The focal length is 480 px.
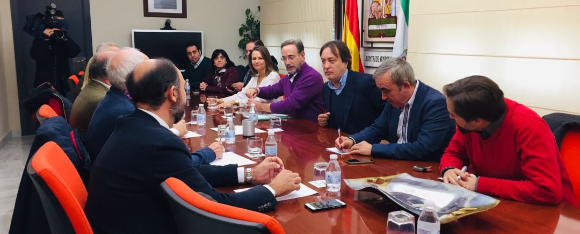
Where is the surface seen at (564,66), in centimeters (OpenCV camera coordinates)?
(188, -34, 326)

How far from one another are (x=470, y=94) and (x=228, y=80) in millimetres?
4566

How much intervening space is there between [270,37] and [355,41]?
2612 mm

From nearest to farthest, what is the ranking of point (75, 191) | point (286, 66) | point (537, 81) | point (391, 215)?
point (391, 215), point (75, 191), point (537, 81), point (286, 66)

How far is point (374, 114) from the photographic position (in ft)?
12.3

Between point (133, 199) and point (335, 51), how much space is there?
2.50 meters

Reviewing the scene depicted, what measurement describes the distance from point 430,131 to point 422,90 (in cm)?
30

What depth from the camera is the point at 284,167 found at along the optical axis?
7.66 feet

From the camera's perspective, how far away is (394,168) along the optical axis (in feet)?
7.53

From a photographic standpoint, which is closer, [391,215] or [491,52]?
[391,215]

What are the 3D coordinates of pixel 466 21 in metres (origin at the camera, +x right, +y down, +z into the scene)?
(1.48, -0.80, 3.97)

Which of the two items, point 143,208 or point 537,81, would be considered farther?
point 537,81

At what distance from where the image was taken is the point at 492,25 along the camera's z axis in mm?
3752

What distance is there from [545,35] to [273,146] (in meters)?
2.19

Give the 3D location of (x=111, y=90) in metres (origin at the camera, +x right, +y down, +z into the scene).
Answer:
(-0.94, -0.14, 2.49)

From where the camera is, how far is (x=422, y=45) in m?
4.48

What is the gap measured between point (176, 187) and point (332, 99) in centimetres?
265

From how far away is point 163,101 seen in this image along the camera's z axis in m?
1.67

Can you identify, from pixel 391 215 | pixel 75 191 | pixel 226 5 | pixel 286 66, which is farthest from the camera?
pixel 226 5

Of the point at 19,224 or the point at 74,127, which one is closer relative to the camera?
the point at 19,224

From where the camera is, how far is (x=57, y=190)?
1381mm

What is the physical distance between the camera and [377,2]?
539 centimetres

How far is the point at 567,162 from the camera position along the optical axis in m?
2.40
